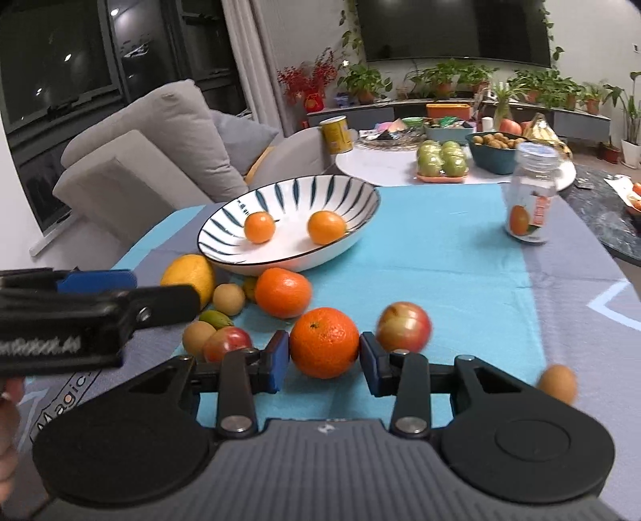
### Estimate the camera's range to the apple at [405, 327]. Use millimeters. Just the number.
154

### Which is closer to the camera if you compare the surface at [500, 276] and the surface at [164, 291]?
surface at [164, 291]

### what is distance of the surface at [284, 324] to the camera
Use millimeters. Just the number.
208

